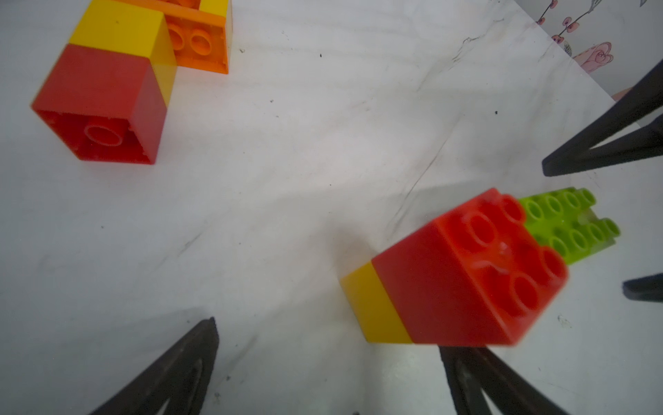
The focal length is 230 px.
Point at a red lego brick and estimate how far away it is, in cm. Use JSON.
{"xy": [470, 278], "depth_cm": 5.8}
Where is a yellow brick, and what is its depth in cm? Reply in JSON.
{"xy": [123, 28], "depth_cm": 11.8}
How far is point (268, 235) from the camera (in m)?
0.125
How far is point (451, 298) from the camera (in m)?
0.064
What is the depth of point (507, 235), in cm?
6.7
